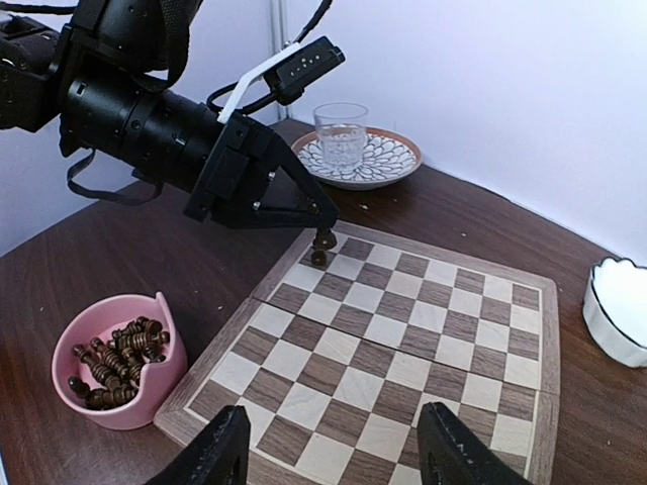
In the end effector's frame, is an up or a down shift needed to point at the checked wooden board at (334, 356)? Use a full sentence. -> In the gripper frame, pointing straight at the checked wooden board at (334, 356) requires the gripper to move down.
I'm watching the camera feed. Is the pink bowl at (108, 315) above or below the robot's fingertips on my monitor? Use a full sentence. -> The pink bowl at (108, 315) appears above the robot's fingertips in the picture.
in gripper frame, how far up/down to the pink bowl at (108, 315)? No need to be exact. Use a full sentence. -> The up/down move of the end effector in its own frame that lines it up with the pink bowl at (108, 315) is 10 centimeters down.
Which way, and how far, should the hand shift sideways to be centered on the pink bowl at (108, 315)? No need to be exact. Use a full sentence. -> The arm's lateral step to align the jaws with the pink bowl is 22 centimeters to the left.
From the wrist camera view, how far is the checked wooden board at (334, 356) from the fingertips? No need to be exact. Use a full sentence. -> The straight-line distance between the gripper tips and the checked wooden board is 17 centimeters.
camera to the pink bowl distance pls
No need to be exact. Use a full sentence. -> The z-distance from the camera to the pink bowl is 29 centimeters.
